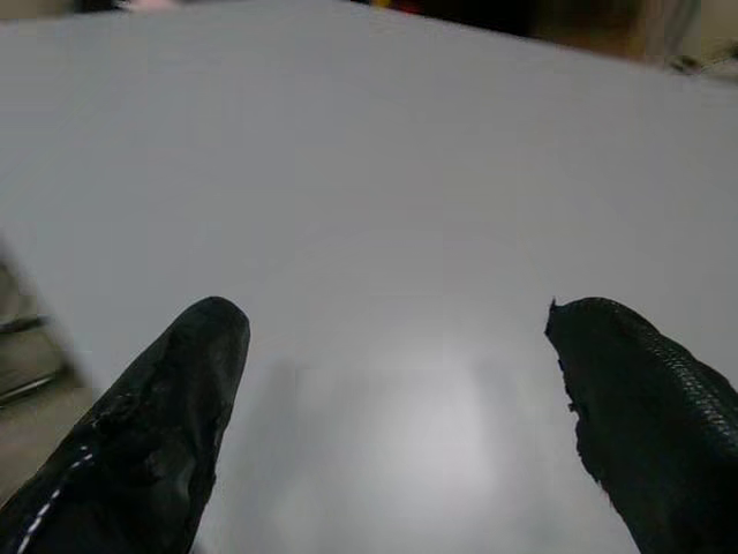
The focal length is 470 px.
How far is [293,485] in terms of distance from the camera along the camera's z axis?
0.477ft

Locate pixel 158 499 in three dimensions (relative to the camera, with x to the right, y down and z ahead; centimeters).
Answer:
(-2.9, 3.2, 6.5)

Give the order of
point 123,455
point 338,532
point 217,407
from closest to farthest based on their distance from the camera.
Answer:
point 123,455
point 217,407
point 338,532

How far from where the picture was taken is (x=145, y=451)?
0.063 metres

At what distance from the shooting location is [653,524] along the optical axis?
7.0 centimetres

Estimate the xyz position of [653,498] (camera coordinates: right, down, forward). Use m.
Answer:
(0.042, 0.034, 0.070)

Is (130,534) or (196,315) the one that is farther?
(196,315)

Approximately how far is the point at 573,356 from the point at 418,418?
0.284 feet

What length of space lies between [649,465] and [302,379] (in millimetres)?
126

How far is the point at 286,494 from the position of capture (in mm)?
143

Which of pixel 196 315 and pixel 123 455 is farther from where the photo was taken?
pixel 196 315

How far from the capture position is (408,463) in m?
0.154

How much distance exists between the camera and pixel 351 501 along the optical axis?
0.144 m

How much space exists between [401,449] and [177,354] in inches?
4.12

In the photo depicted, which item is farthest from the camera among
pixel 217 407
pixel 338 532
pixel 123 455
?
pixel 338 532

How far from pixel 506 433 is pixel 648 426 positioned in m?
0.095

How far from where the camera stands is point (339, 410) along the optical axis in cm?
16.7

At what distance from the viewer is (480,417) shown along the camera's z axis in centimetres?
16.6

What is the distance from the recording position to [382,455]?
0.512 feet

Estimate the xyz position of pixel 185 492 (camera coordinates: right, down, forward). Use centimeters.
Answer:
(-2.8, 3.3, 7.0)
